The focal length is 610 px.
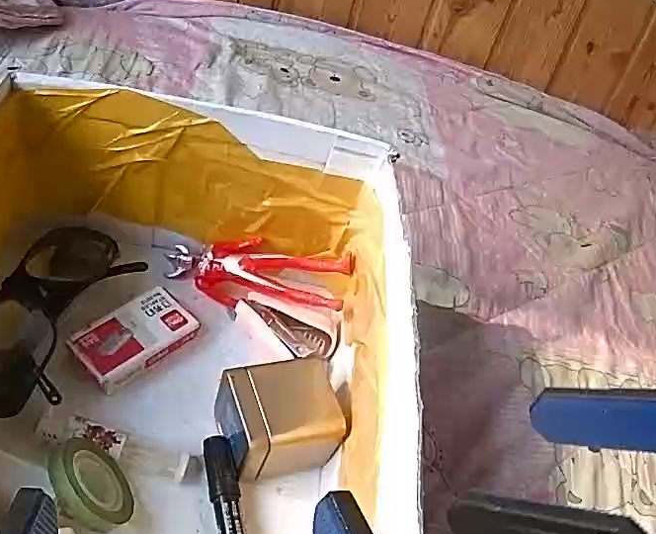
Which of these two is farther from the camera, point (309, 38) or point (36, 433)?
point (309, 38)

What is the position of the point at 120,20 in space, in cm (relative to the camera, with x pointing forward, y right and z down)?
(62.4, -22.0, -28.8)

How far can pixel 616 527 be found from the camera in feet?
0.392

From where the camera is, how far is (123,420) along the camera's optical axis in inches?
11.97

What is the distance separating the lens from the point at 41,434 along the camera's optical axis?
0.283 m

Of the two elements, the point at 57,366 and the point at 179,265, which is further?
the point at 179,265

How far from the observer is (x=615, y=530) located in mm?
119

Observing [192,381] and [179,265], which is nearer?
[192,381]

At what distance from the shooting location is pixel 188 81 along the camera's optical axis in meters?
0.562

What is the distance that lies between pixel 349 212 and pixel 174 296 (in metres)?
0.121

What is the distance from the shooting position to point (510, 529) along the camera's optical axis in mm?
139

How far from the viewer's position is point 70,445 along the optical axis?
255 millimetres

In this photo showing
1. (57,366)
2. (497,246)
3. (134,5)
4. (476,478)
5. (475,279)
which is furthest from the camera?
(134,5)

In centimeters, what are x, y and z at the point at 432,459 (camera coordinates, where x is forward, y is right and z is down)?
(34.7, 6.5, 11.1)

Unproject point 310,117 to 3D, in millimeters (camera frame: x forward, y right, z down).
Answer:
(570, -12, -142)

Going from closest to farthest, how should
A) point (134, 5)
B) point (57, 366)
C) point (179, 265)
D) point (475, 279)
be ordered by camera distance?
1. point (57, 366)
2. point (179, 265)
3. point (475, 279)
4. point (134, 5)

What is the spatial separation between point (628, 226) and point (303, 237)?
1.408ft

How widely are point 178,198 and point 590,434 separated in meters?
0.279

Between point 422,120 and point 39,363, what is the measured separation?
0.469 m

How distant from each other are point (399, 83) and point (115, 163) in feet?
1.387

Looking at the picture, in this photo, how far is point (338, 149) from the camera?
0.341m

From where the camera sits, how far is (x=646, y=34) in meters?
0.686

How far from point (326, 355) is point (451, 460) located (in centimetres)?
10.0
